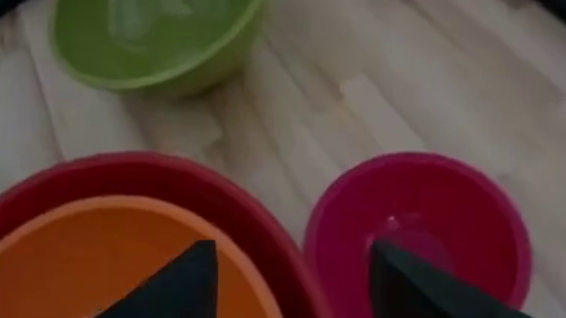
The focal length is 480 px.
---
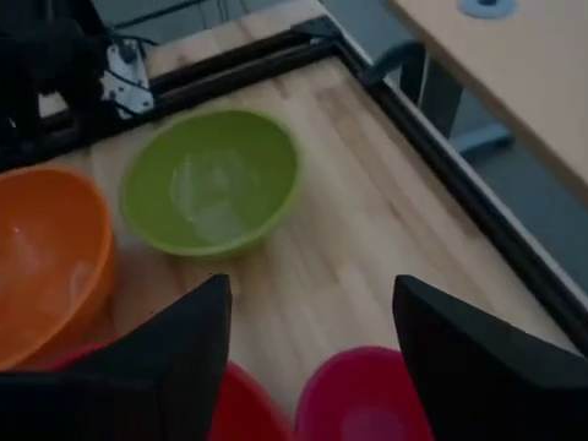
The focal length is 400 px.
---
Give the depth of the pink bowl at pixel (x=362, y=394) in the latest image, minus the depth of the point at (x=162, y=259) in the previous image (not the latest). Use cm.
6.5cm
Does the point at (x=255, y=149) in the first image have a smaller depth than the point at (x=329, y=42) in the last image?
Yes
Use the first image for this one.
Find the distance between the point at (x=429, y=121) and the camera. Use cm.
35.8cm
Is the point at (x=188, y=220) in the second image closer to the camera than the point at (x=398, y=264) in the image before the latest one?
No
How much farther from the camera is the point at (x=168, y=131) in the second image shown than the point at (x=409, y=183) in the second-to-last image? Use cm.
15.2cm
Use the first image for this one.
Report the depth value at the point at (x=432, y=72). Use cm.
37.6cm
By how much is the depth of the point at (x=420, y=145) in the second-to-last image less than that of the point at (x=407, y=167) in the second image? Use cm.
13.6cm
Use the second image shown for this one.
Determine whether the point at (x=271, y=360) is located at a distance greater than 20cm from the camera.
Yes
